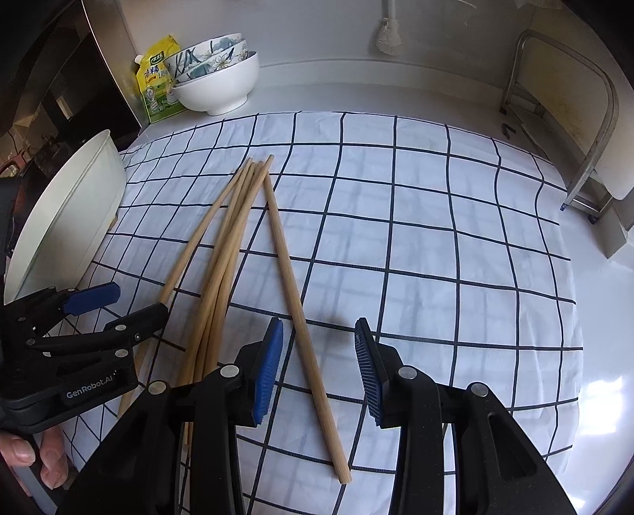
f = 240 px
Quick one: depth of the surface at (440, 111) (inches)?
9.4 inches
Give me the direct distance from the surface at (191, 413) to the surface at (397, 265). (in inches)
5.3 inches
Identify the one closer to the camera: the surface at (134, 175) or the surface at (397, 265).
the surface at (397, 265)
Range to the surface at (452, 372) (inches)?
4.4 inches
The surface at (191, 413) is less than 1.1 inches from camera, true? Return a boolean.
false
